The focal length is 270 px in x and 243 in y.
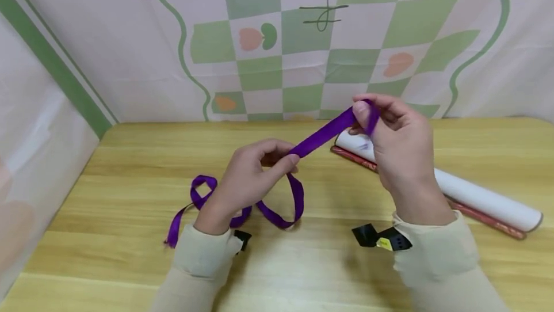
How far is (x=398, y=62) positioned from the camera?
20.49 inches

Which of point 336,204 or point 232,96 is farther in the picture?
point 232,96

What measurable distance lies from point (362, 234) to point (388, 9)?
0.364 metres

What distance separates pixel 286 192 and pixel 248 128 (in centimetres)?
21.3

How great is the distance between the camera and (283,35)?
1.516 ft

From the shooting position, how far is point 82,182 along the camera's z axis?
557mm

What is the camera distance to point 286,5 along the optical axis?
1.376 ft

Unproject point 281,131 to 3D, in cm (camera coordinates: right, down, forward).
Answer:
(1.0, -6.5, 65.8)

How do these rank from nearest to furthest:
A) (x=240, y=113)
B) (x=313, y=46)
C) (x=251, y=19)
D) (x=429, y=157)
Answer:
(x=429, y=157), (x=251, y=19), (x=313, y=46), (x=240, y=113)

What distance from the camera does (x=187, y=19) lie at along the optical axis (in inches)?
16.36

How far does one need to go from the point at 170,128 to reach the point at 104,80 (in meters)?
0.196

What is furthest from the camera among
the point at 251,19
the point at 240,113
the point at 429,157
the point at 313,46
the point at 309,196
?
the point at 240,113

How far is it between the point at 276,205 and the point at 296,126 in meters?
0.232

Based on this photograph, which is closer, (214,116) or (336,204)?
(336,204)

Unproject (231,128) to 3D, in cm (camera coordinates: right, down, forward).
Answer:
(-11.3, -7.7, 67.1)

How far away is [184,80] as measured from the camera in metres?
0.543

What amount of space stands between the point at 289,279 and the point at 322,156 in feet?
0.877

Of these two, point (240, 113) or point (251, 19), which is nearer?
point (251, 19)

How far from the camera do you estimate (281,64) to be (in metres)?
0.517

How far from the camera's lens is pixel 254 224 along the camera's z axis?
503mm

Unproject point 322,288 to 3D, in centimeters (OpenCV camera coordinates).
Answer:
(6.5, 21.7, 44.2)

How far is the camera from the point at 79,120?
54.5 cm

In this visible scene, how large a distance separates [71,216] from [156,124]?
0.984ft
